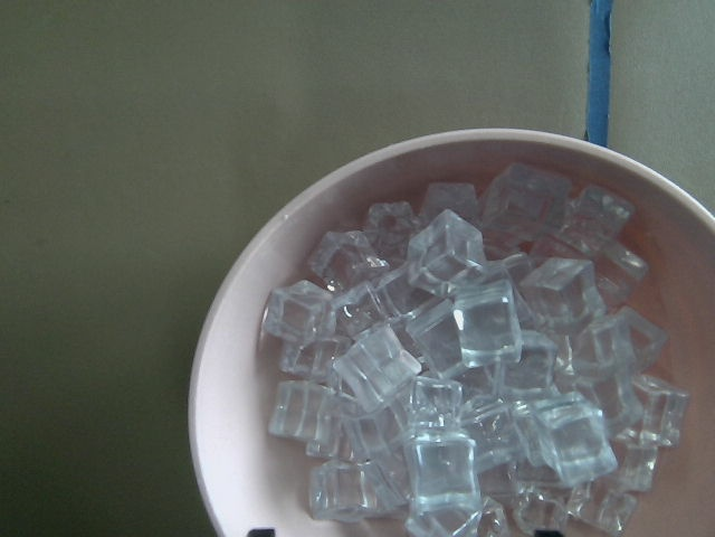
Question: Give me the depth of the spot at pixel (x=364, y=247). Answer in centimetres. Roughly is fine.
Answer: 22cm

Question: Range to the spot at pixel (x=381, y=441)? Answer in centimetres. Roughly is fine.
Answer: 22cm

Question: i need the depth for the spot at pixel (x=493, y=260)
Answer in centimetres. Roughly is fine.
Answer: 21cm

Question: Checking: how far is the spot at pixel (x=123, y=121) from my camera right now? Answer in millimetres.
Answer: 267mm

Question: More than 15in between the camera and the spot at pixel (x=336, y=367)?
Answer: No

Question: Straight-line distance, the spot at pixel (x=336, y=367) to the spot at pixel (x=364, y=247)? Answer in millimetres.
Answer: 52mm

